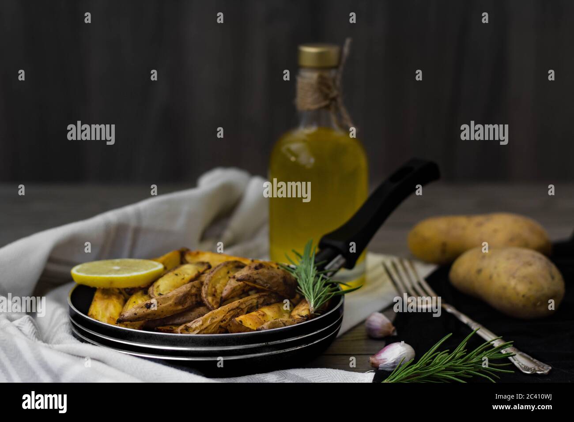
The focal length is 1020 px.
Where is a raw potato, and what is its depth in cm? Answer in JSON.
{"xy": [473, 234], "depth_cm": 86.8}
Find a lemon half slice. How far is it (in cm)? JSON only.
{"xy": [117, 272], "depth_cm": 67.7}
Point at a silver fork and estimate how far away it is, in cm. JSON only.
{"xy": [423, 289], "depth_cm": 80.2}
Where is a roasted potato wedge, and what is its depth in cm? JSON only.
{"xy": [227, 314], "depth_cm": 62.6}
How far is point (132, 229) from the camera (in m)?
0.809
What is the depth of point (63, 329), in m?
0.675
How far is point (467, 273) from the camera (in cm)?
78.8
